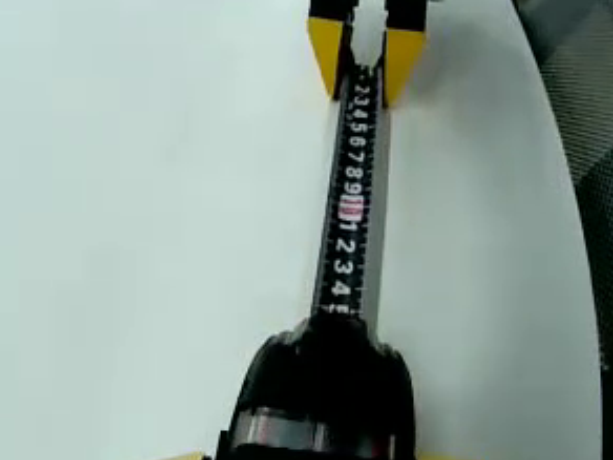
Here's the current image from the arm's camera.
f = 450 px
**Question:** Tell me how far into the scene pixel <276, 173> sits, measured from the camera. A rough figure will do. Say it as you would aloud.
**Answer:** twenty-three centimetres

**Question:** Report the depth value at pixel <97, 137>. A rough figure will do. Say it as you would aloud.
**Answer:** twenty-six centimetres

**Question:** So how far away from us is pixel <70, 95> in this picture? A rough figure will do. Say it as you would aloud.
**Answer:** twenty-nine centimetres

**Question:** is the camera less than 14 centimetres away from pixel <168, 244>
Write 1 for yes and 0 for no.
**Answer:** 0

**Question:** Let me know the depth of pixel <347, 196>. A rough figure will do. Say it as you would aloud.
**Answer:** twenty-two centimetres

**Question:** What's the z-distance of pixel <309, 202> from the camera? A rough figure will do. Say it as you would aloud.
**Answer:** twenty-two centimetres

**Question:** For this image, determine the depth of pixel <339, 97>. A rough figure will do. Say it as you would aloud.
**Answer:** twenty-six centimetres

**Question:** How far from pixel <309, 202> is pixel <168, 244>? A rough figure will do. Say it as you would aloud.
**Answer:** seven centimetres

